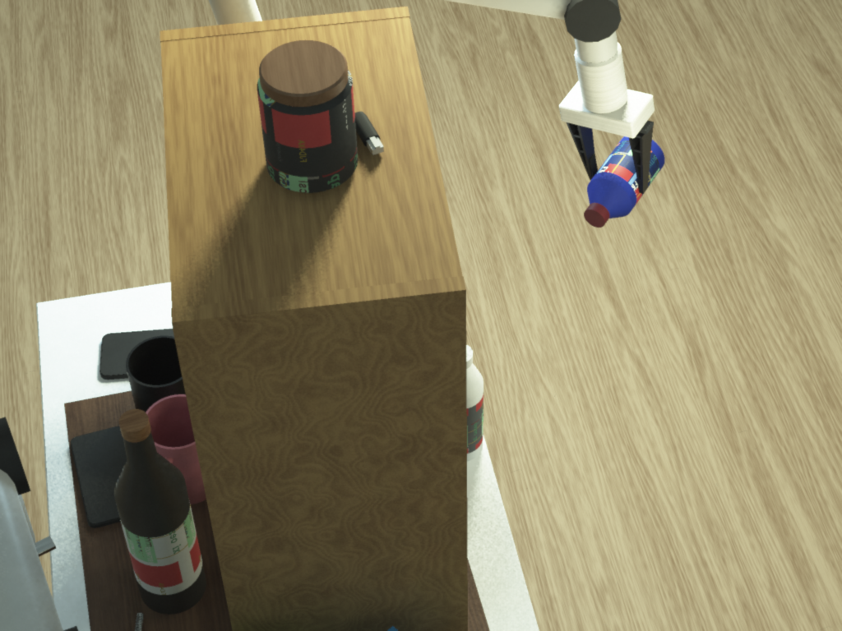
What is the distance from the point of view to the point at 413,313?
1459mm

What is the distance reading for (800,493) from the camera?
2766 mm

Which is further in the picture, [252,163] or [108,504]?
[108,504]

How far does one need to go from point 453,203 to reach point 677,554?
2.952ft

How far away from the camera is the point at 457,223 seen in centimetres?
321.8

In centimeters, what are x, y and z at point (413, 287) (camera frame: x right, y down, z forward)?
(-0.7, -2.4, 144.9)

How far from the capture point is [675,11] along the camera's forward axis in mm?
3654

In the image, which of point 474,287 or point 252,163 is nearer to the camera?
point 252,163

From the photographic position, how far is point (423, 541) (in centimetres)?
171.4

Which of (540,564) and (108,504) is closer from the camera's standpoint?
(108,504)

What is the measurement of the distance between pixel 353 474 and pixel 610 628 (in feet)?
3.605

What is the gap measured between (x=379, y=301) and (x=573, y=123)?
0.671 meters

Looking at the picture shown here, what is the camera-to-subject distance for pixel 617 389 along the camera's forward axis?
292.7cm

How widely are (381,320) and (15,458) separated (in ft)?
1.300

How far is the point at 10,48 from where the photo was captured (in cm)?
362.0

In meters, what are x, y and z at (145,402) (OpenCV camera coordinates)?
(-0.333, 0.105, 2.011)

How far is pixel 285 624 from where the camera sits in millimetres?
1793

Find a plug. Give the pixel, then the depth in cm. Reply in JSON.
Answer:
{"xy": [367, 133], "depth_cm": 157.0}
